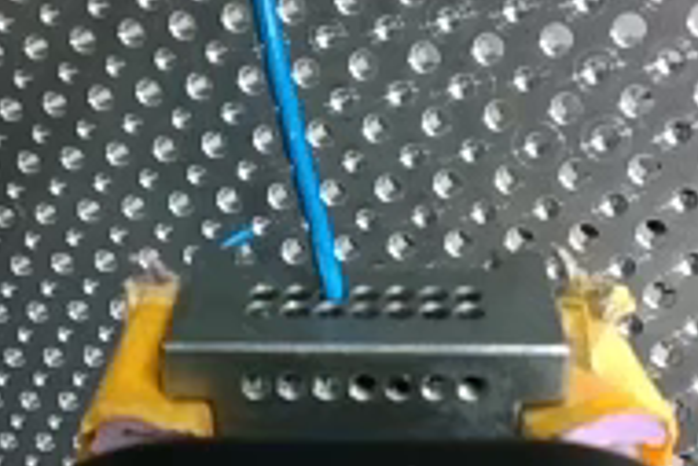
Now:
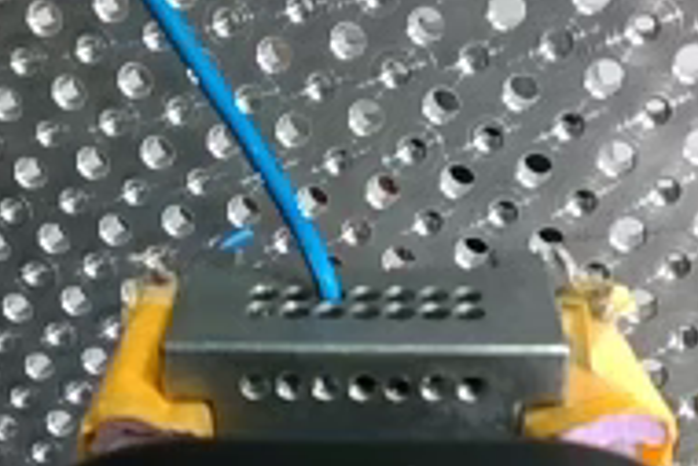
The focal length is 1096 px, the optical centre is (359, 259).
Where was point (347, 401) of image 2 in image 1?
moved
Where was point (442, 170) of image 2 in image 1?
out of view
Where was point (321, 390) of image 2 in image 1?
moved
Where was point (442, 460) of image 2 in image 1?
on the gripper
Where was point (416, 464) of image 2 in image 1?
on the gripper
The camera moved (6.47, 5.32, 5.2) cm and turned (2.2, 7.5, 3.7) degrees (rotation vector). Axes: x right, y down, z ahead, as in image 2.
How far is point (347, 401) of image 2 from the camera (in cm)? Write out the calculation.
Same point in image 1: it moved, so can't triangulate
Estimated depth: about 11.5 cm
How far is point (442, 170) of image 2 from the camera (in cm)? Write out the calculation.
Same point in image 1: out of view, so can't triangulate
Estimated depth: about 28.2 cm
